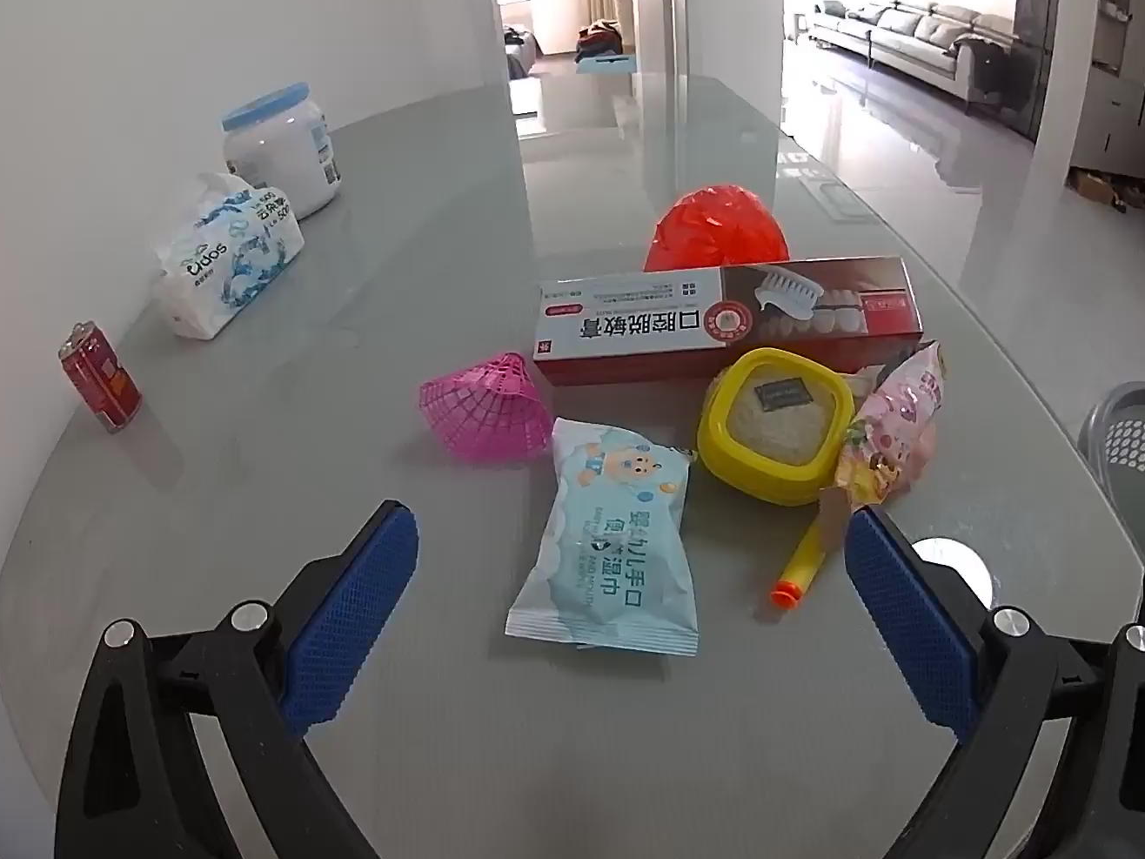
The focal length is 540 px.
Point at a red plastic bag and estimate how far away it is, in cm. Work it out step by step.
Pixel: (717, 232)
Opposite edges: (654, 230), (776, 220)
Apparent size = √((776 - 654)² + (230 - 220)²) = 122 px
Real size ≈ 7.9 cm
Depth = focal length × real size / apparent size = 540 × 7.9 / 122 = 35.0 cm
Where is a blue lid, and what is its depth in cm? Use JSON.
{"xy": [266, 107], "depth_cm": 47.1}
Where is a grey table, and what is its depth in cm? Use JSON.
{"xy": [458, 776], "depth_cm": 15.5}
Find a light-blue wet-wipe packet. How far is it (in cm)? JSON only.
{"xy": [611, 546], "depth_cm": 20.2}
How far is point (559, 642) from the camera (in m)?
0.203
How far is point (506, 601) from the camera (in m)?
0.217
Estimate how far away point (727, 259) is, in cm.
33.1
